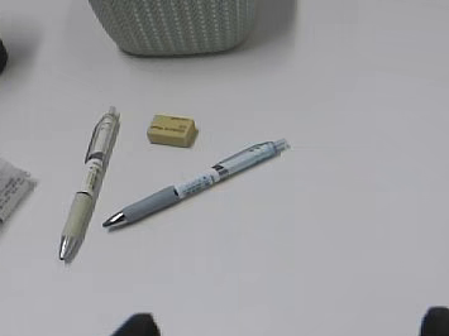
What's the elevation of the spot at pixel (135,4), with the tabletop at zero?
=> Its height is 5.7cm.
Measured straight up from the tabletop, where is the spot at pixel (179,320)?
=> It's 0.0cm up.
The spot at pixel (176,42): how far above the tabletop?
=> It's 1.8cm up.
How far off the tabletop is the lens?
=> The camera is at 33.0cm.
